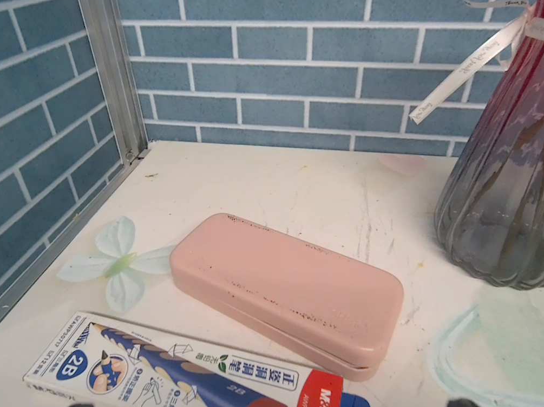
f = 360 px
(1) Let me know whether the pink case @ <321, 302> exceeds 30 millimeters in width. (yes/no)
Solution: yes
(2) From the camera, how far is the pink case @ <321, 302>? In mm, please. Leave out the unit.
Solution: 231
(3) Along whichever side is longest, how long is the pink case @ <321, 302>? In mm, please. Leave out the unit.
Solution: 161
